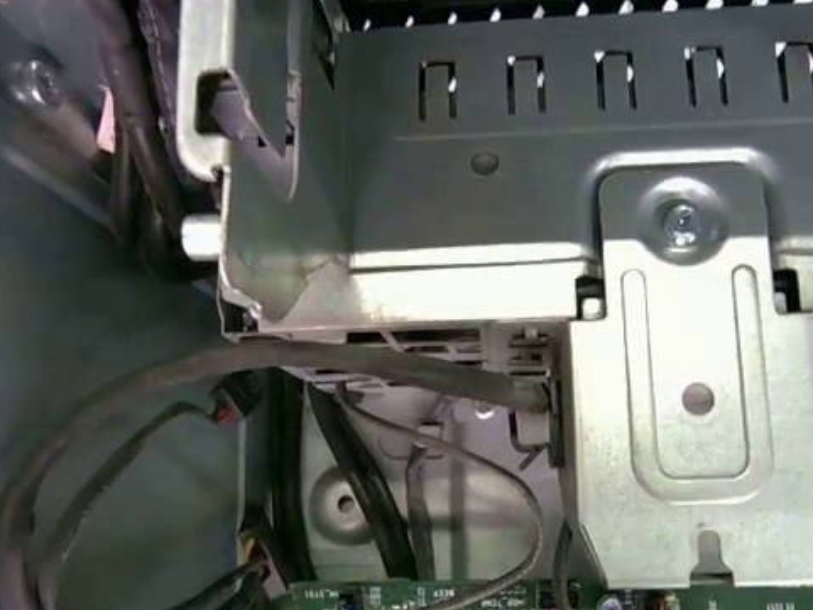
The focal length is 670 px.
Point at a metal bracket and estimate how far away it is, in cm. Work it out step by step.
Pixel: (695, 436)
Edge pixels: (692, 166), (699, 536)
Apparent span = √((699 - 692)² + (536 - 166)²) = 370 px
Real span ≈ 6.1 cm
Depth = focal length × real span / apparent span = 670 × 6.1 / 370 = 11.0 cm
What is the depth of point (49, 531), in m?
0.127
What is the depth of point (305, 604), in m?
0.202
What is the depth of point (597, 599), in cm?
20.1
